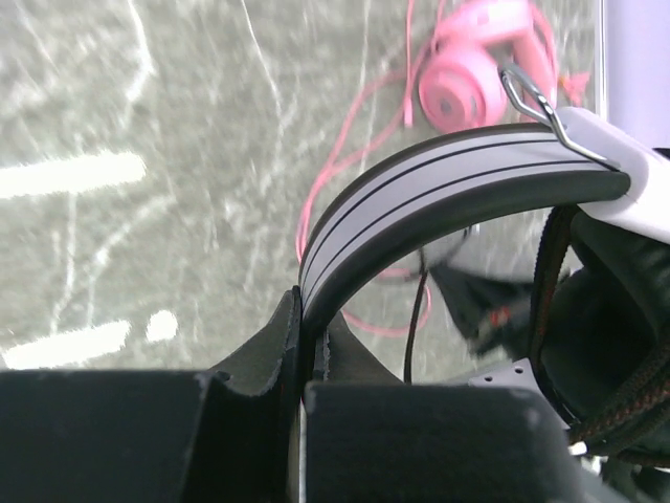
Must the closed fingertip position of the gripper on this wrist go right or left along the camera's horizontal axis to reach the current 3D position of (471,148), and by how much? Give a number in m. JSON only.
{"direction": "right", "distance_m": 0.040}

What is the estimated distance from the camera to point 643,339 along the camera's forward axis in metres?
0.163

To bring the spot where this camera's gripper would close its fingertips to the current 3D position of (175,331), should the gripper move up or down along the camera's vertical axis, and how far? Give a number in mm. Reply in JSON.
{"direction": "down", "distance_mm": 67}

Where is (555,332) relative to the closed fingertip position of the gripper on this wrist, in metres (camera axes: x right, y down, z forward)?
(0.111, 0.019, 0.043)

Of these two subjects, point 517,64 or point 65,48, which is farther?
point 517,64

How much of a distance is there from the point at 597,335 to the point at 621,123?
2.185 feet

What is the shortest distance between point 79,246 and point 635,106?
812 millimetres

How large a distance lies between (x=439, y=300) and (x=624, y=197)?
48.6 cm

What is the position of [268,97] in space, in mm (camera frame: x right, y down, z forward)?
(-72, -172, 450)

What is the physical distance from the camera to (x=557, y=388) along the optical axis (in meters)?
0.193

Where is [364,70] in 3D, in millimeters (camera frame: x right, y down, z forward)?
(37, -219, 487)

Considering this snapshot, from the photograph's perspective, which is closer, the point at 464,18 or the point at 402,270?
the point at 464,18

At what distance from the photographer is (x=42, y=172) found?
382 mm

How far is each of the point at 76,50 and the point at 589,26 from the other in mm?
684

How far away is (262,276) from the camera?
473mm

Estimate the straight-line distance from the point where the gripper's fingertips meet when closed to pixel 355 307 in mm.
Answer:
378

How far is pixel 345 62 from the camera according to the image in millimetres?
478

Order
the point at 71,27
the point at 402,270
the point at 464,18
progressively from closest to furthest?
the point at 71,27 → the point at 464,18 → the point at 402,270

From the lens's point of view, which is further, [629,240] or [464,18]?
[464,18]

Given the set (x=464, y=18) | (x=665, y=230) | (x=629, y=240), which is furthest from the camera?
(x=464, y=18)

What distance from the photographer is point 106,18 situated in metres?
0.385

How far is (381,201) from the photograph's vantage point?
0.340ft

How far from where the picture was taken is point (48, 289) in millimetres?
396

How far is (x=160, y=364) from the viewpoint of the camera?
444 mm

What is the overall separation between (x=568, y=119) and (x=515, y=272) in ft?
1.832

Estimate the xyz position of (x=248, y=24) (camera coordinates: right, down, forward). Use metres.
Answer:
(-0.091, -0.244, 0.433)
